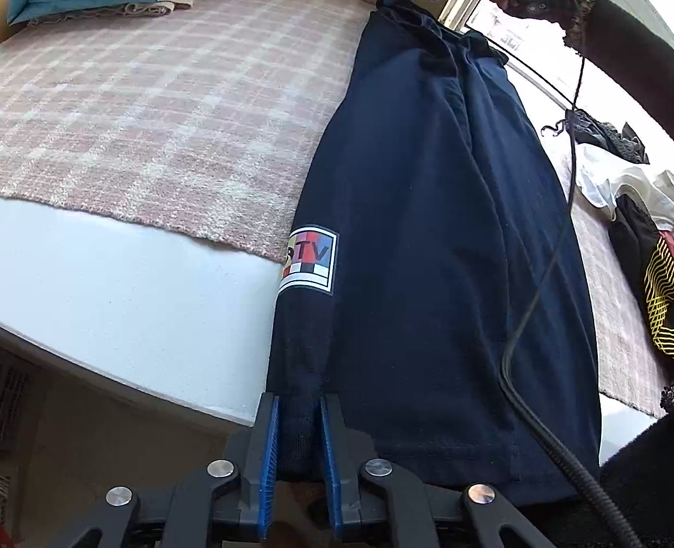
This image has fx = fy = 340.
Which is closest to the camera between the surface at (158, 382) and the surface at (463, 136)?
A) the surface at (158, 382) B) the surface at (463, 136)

A) the surface at (158, 382)

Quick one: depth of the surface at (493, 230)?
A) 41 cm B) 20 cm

B) 20 cm

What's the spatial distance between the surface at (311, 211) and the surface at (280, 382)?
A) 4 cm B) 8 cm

B) 8 cm

